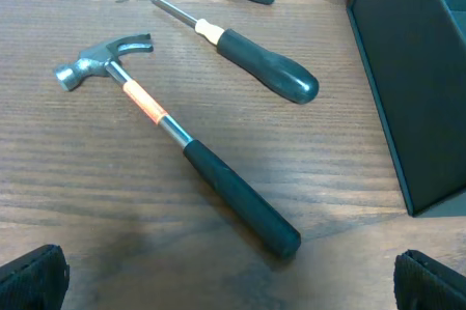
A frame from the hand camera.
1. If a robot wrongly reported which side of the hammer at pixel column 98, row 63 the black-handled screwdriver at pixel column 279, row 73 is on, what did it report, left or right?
left
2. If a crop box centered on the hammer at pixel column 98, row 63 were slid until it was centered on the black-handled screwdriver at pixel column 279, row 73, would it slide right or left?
right
